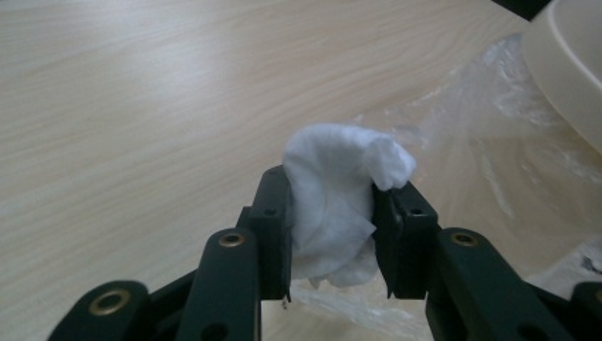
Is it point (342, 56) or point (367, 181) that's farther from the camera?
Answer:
point (342, 56)
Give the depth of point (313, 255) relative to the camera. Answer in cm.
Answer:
9.5
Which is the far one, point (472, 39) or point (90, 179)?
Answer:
point (472, 39)
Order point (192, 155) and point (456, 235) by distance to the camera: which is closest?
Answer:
point (456, 235)
